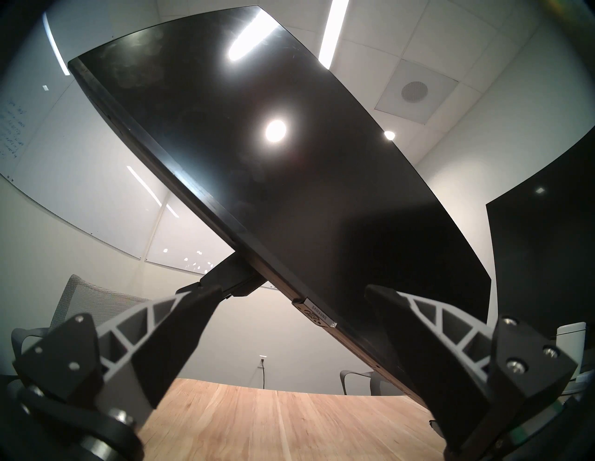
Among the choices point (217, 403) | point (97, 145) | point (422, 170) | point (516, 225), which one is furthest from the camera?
point (422, 170)

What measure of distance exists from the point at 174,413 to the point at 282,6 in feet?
7.778

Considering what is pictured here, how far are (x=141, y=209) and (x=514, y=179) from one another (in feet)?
10.419

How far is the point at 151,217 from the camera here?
2271 mm

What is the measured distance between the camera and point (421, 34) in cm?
145.2

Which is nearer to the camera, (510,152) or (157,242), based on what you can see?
(510,152)

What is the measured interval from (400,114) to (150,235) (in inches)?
116.42

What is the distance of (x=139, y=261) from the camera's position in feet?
7.173

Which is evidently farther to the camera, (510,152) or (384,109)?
(384,109)

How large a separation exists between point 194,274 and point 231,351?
0.878 metres

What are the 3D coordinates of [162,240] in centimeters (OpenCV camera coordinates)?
(-140.5, 11.9, 227.9)

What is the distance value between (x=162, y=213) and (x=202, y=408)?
2370mm

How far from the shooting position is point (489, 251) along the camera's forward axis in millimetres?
1484

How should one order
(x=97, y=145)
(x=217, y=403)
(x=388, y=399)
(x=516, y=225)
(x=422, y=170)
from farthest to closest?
(x=422, y=170) → (x=97, y=145) → (x=516, y=225) → (x=388, y=399) → (x=217, y=403)

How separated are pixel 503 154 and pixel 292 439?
2194mm

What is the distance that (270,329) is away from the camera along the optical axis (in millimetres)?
2293

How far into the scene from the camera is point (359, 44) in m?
1.655

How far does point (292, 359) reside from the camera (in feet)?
7.348

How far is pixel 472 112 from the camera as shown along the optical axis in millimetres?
1901

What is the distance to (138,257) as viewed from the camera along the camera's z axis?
2166 millimetres

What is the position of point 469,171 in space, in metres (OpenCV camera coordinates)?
(1.565, -0.521, 1.862)

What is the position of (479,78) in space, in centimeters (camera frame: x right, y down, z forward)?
(162.9, -134.1, 161.7)

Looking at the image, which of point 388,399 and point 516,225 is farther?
point 516,225
